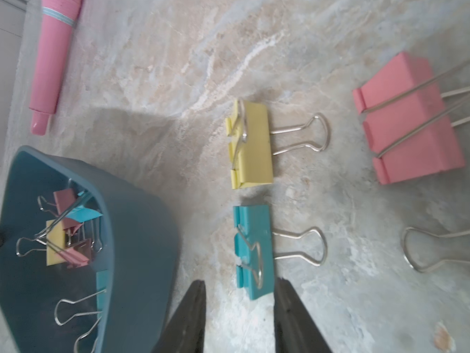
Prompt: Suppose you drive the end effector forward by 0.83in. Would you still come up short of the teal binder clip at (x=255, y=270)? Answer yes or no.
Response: yes

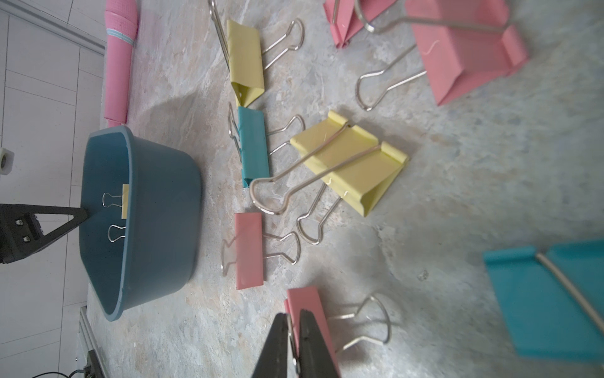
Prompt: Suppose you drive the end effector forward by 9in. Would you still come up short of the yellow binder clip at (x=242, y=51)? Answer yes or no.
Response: no

